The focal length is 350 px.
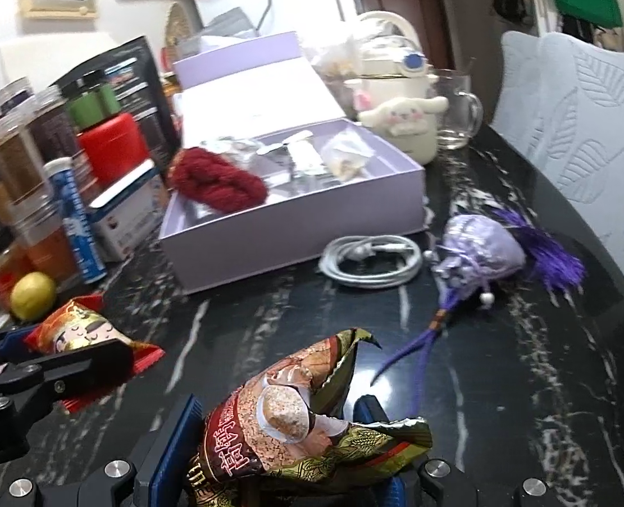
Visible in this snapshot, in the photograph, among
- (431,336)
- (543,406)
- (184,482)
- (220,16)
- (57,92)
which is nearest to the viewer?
(184,482)

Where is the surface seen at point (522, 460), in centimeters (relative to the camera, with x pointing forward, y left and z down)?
(12.6, -10.9, 9.6)

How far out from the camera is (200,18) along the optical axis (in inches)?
41.73

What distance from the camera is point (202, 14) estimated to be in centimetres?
95.5

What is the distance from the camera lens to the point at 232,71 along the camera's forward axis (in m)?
0.551

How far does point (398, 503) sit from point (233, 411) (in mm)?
48

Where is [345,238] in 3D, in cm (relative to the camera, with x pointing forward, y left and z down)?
(27.5, -2.6, -1.2)

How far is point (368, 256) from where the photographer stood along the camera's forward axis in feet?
0.888

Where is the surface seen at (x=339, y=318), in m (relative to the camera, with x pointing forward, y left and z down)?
(0.231, -0.019, 0.044)

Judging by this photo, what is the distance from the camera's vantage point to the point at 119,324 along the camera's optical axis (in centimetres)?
27.0

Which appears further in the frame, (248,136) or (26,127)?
(248,136)

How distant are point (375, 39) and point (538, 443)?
0.409 meters

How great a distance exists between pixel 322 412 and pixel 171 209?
26.5 cm

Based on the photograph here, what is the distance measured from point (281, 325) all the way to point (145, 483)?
0.176 metres

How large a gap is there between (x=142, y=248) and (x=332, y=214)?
241mm

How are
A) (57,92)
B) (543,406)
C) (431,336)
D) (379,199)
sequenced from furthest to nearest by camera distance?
(57,92) → (379,199) → (431,336) → (543,406)

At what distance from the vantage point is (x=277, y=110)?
0.466 metres

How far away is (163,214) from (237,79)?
0.923 ft

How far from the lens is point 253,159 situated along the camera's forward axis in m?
0.410

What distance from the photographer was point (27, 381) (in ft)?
0.274

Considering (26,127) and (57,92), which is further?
(57,92)

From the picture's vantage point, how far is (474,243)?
0.215 metres

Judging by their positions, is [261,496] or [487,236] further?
[487,236]
